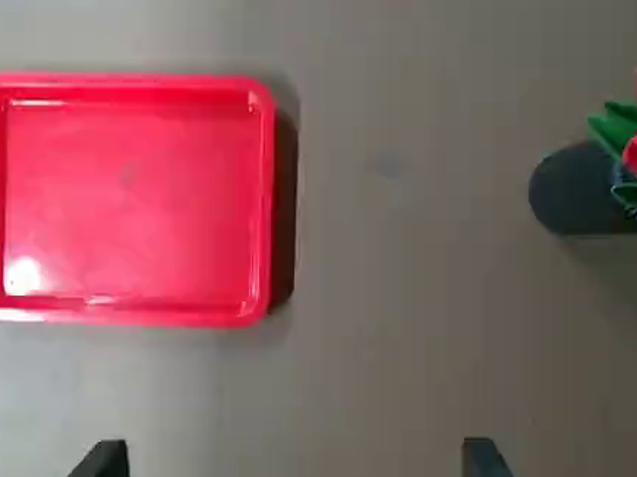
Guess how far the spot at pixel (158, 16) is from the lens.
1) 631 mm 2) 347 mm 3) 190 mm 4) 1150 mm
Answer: 1)
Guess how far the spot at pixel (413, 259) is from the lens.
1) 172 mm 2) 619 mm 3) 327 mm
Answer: 2)
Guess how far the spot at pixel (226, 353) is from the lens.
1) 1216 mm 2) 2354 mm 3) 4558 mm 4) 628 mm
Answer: 4)
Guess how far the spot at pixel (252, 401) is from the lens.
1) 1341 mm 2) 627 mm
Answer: 2)
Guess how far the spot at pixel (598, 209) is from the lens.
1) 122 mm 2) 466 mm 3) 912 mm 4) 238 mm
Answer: 2)
